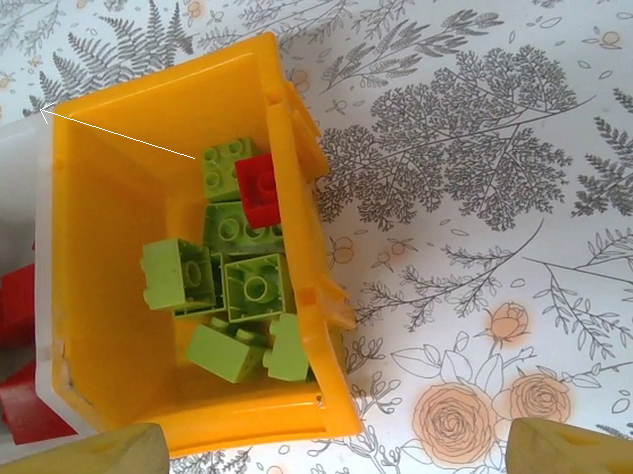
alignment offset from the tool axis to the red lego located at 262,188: 3.5cm left, then 1.5cm up
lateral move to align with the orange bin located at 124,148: 11.4cm left
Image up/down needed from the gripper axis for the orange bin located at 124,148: up
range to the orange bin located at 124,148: 24.2cm
